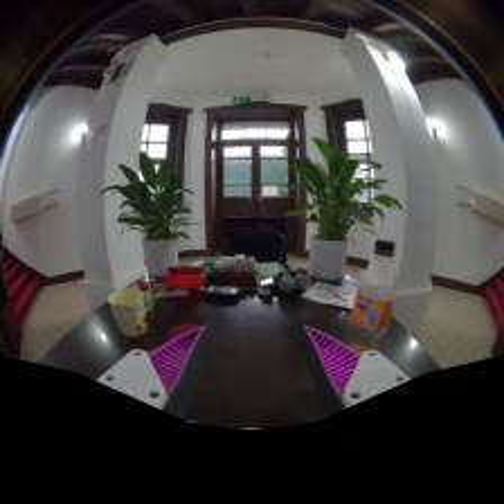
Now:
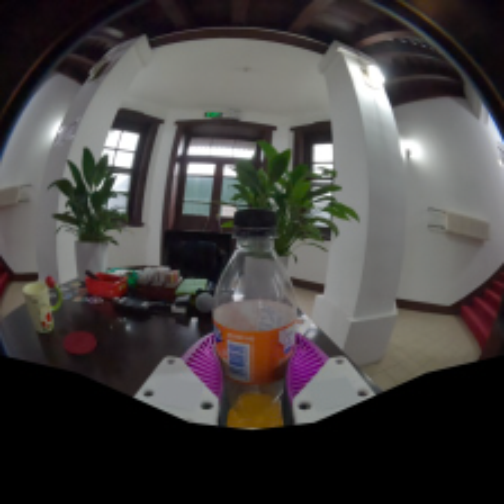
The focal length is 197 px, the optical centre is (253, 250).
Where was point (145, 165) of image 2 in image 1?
[180, 154]
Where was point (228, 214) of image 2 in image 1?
[269, 194]
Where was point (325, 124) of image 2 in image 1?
[355, 102]
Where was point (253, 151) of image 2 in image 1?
[286, 131]
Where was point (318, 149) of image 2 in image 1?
[350, 126]
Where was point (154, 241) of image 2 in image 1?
[198, 226]
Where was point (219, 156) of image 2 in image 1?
[253, 138]
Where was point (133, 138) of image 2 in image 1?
[163, 129]
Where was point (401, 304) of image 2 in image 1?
[435, 281]
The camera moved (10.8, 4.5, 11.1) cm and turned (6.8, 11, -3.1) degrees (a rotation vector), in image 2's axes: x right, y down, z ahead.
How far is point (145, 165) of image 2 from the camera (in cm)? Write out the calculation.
In image 1: (180, 154)
Lens distortion: too large to triangulate
Estimated depth ≈ 287.3 cm
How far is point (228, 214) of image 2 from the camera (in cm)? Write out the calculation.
In image 1: (269, 194)
Lens distortion: small
With the camera's turn undone = (269, 194) rotated by (-6.8, -11, 3.1) degrees = (233, 218)
Shift in x = 233 - 228 = 5 px, too small to triangulate
Estimated depth ≈ 363.5 cm
